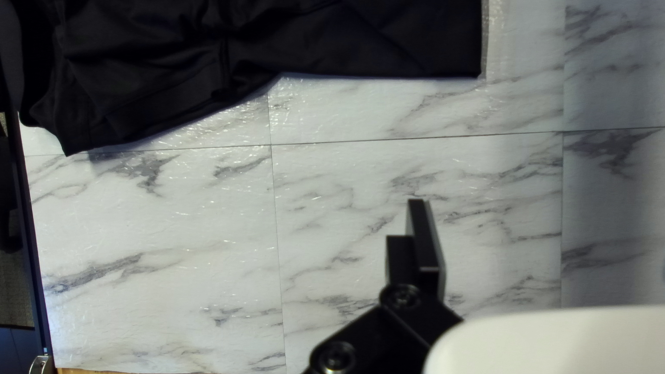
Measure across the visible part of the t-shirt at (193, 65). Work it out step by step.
True span ≈ 48.8 cm
Edges: (23, 65), (480, 65)
Span in the image = 480 - 23 = 457 px
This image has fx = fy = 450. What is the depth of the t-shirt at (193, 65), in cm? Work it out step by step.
Distance = focal length * true span / span in the image = 450 * 48.8 / 457 = 48.1 cm
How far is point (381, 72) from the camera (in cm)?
46.3
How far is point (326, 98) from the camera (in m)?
0.48
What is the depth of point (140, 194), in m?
0.52
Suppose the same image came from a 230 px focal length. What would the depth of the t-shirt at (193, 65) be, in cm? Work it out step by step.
Distance = focal length * true span / span in the image = 230 * 48.8 / 457 = 24.6 cm
